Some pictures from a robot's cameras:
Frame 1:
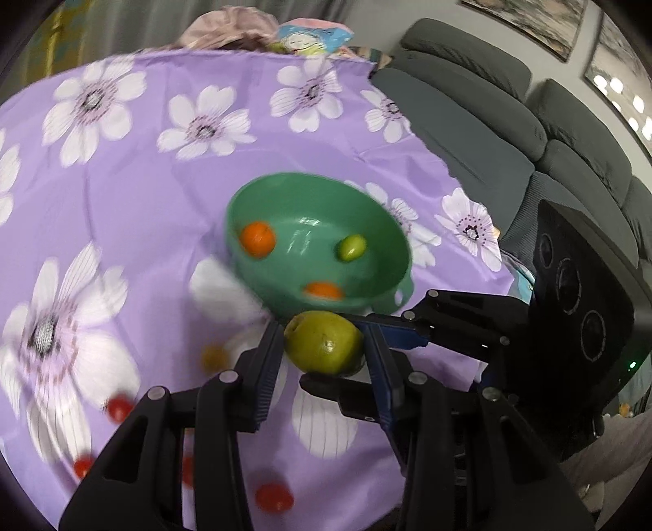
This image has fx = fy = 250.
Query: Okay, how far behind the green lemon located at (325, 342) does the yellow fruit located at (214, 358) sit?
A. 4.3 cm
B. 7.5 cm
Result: B
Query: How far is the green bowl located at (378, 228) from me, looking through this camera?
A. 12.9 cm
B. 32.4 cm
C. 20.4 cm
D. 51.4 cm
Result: B
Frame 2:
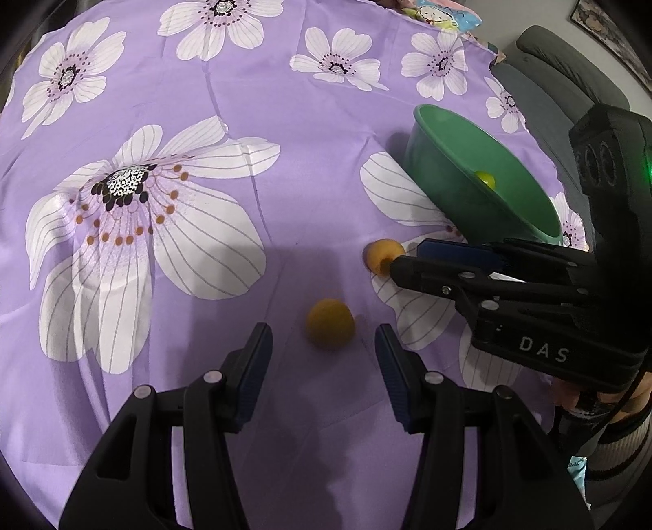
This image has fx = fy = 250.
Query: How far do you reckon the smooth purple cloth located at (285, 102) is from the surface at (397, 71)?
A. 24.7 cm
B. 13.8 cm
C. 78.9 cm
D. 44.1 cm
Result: D
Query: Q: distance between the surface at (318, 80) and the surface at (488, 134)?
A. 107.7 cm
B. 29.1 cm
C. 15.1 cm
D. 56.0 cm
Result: B
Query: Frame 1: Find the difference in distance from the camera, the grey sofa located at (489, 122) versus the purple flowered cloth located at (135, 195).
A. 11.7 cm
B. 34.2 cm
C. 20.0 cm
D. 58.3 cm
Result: B
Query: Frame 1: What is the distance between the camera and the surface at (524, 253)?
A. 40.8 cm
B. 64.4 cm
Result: B
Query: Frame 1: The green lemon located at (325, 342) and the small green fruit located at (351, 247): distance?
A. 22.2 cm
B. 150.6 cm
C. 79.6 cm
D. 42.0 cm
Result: A
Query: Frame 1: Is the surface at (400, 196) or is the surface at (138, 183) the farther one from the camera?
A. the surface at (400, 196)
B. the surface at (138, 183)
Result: A
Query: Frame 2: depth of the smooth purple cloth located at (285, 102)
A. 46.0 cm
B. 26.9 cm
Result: B
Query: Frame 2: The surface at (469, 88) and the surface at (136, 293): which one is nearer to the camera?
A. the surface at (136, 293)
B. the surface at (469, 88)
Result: A
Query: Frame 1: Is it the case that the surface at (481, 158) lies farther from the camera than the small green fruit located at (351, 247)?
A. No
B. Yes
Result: B
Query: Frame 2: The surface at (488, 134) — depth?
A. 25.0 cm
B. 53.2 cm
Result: A
